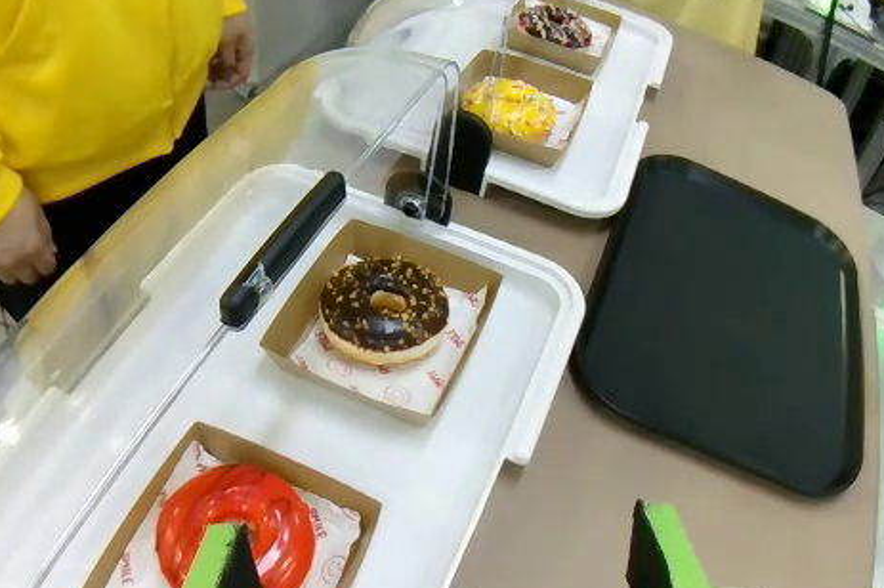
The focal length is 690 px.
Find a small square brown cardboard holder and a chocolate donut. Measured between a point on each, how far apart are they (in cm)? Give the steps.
Small square brown cardboard holder: pixel (233, 449), depth ≈ 41.6 cm
Chocolate donut: pixel (382, 302), depth ≈ 50.0 cm
Difference in the image plane ≈ 13.0 cm
Depth difference = 50.0 - 41.6 = 8.4 cm
Total distance = sqrt(difference in the image plane^2 + depth difference^2) = sqrt(13.0^2 + 8.4^2) = 15.5 cm
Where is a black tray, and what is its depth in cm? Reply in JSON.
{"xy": [718, 338], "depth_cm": 54.0}
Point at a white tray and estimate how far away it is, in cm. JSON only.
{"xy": [430, 474], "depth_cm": 44.6}
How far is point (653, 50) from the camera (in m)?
0.816
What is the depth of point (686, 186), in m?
0.663
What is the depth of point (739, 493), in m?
0.452
